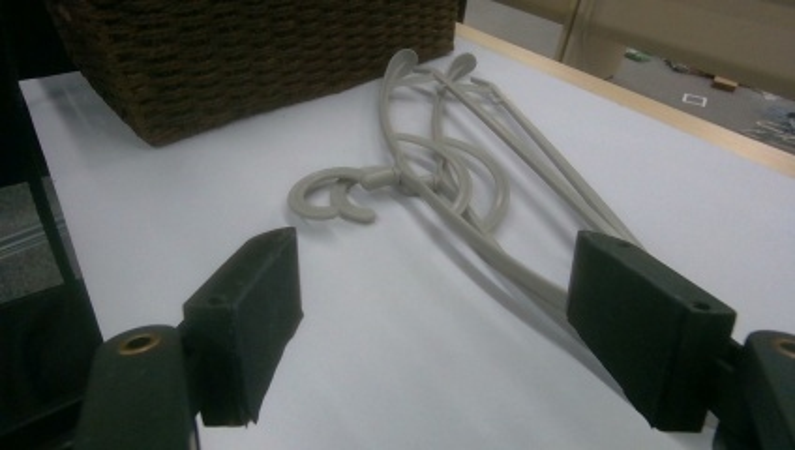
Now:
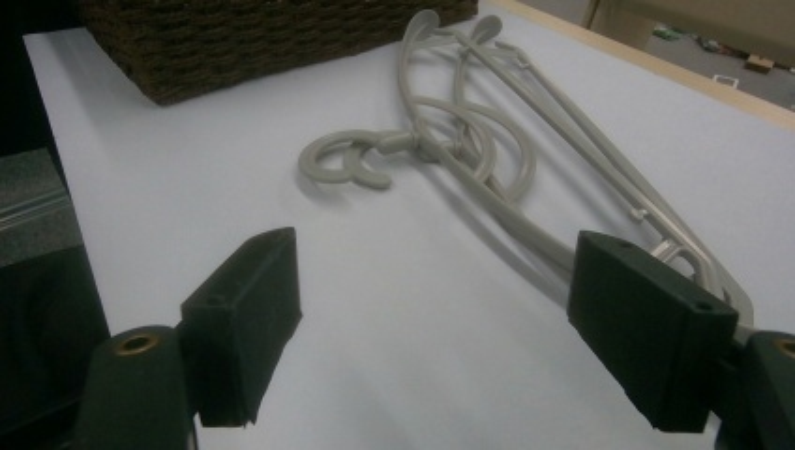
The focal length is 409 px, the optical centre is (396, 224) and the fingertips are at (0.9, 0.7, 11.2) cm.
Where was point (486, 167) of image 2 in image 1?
[463, 200]
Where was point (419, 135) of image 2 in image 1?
[400, 171]
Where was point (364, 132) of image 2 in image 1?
[349, 169]
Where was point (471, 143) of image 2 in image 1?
[449, 177]
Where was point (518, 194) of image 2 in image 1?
[493, 225]
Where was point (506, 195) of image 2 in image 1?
[481, 226]
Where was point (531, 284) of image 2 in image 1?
[510, 311]
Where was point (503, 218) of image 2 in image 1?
[480, 248]
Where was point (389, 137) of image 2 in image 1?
[372, 174]
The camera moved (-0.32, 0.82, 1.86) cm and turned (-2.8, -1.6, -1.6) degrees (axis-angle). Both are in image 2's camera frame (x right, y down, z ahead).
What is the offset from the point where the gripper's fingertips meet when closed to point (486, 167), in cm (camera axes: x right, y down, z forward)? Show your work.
Same point in image 1: (463, 200)
Lens distortion: small
Corrected for the turn = (463, 200) rotated by (2.8, 1.6, 1.6) degrees = (476, 182)
Parallax in y = 182 - 167 = 15 px
Pixels from centre = 182 - 224 = -42 px
Depth = (focal length × move down - pixels from centre × move ahead) / parallax = (409 × 0.82 - (-42) × 1.86) / 15 = (335.38 - (-78.12)) / 15 = 413.5 / 15 = 27.6 cm
Right of the camera = (x - centre x) × depth / focal length = (486 - 396) × 27.6 / 409 = 6.1 cm
Down from the camera = (y - centre y) × depth / focal length = (167 - 224) × 27.6 / 409 = -3.8 cm
From the fingertips = (right, down, depth) - fingertips = (6.1, -3.8, 27.6) - (0.9, 0.7, 11.2) = (5.2, -4.5, 16.4) cm
Would the fingertips close on that exact spot? no
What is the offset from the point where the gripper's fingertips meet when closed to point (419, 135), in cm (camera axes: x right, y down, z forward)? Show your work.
Same point in image 1: (400, 171)
Lens distortion: small
Corrected for the turn = (400, 171) rotated by (2.8, 1.6, 1.6) degrees = (413, 151)
Parallax in y = 151 - 135 = 16 px
Pixels from centre = 151 - 224 = -73 px
Depth = (focal length × move down - pixels from centre × move ahead) / parallax = (409 × 0.82 - (-73) × 1.86) / 16 = (335.38 - (-135.78)) / 16 = 471.16 / 16 = 29.4 cm
Right of the camera = (x - centre x) × depth / focal length = (419 - 396) × 29.4 / 409 = 1.7 cm
Down from the camera = (y - centre y) × depth / focal length = (135 - 224) × 29.4 / 409 = -6.4 cm
From the fingertips = (right, down, depth) - fingertips = (1.7, -6.4, 29.4) - (0.9, 0.7, 11.2) = (0.8, -7.1, 18.2) cm
Would the fingertips close on that exact spot? no
